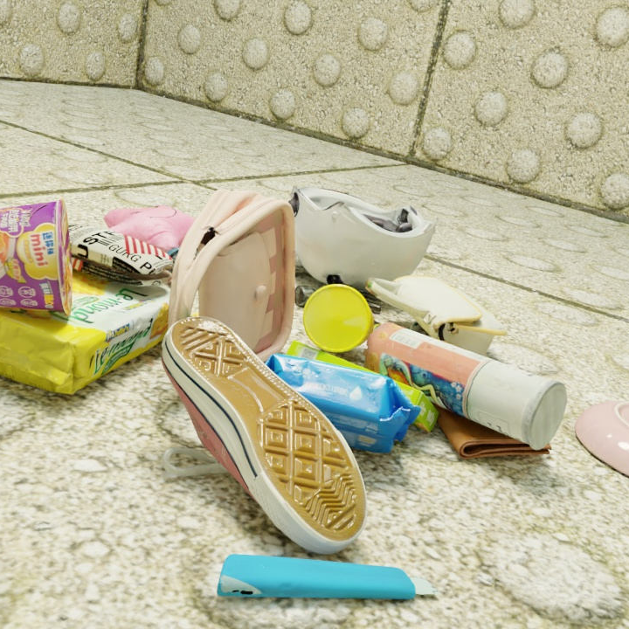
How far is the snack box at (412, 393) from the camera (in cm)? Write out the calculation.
Edges: (295, 340), (437, 420)
Real span parallel to the image plane ≈ 17.3 cm
Span in pixels = √((437 − 295)² + (420 − 340)²) = 163 px
Focal length ≈ 800 px
Distance from the camera = focal length × real span / span in pixels = 800 × 17.3 / 163 = 84.9 cm
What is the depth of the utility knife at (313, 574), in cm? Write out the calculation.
Edges: (219, 581), (432, 585)
Real span parallel to the image plane ≈ 15.2 cm
Span in pixels = √((432 − 219)² + (585 − 581)²) = 213 px
Distance from the camera = focal length × real span / span in pixels = 800 × 15.2 / 213 = 57.1 cm
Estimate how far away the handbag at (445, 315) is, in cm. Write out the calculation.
Edges: (377, 278), (485, 355)
Real span parallel to the image plane ≈ 18.3 cm
Span in pixels = √((485 − 377)² + (355 − 278)²) = 133 px
Distance from the camera = focal length × real span / span in pixels = 800 × 18.3 / 133 = 110.1 cm
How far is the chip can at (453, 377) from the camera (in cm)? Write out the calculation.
Edges: (369, 336), (561, 422)
Real span parallel to the image plane ≈ 22.1 cm
Span in pixels = √((561 − 369)² + (422 − 336)²) = 210 px
Distance from the camera = focal length × real span / span in pixels = 800 × 22.1 / 210 = 84.2 cm
